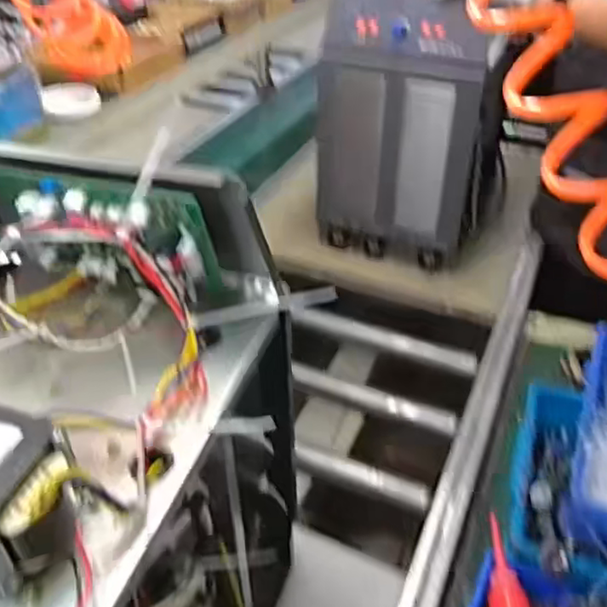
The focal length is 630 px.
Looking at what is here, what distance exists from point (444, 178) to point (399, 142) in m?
0.109

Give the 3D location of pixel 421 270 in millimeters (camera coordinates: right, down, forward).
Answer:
(246, -78, 1332)

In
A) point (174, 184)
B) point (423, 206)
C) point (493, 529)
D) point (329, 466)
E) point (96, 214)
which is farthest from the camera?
point (423, 206)

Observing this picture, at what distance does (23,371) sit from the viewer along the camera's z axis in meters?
0.532

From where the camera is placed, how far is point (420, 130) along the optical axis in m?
1.139

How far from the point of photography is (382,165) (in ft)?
3.958

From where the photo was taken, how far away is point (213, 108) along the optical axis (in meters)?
2.032

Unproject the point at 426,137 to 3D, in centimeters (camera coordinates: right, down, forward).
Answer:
(22.3, -31.0, 114.3)

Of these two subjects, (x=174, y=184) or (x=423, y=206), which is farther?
(x=423, y=206)

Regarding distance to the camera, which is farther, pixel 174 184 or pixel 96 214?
pixel 96 214

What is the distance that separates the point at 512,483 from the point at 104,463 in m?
0.562

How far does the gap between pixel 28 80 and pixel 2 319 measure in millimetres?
494

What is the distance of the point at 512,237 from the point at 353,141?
0.445m

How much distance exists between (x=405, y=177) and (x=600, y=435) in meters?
0.599

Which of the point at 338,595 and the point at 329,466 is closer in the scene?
the point at 338,595

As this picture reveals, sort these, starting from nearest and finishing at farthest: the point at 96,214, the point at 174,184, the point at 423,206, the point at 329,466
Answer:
1. the point at 174,184
2. the point at 96,214
3. the point at 329,466
4. the point at 423,206

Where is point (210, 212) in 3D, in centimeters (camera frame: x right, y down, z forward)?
(-7.2, -7.2, 48.0)

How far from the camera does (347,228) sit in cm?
134.4

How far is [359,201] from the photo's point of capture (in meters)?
1.277

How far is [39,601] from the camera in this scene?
37.2 centimetres

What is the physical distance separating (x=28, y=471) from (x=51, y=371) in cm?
20.2

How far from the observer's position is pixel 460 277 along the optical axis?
4.345 ft

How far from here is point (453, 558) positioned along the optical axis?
33.63 inches
